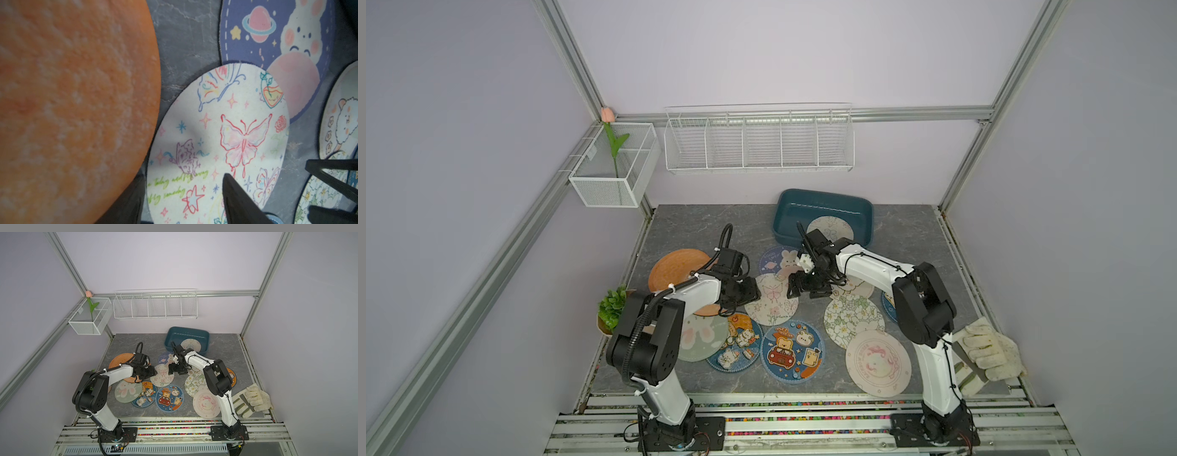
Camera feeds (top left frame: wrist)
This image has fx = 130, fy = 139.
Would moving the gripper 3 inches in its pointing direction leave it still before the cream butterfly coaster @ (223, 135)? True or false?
false

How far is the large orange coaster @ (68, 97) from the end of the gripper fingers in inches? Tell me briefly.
It measures 3.4 inches.

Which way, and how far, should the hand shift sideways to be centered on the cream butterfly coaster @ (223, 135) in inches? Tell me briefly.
Just about 1.6 inches right.

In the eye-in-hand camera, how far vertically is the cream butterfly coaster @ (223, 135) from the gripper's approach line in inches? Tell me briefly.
Approximately 0.5 inches up.

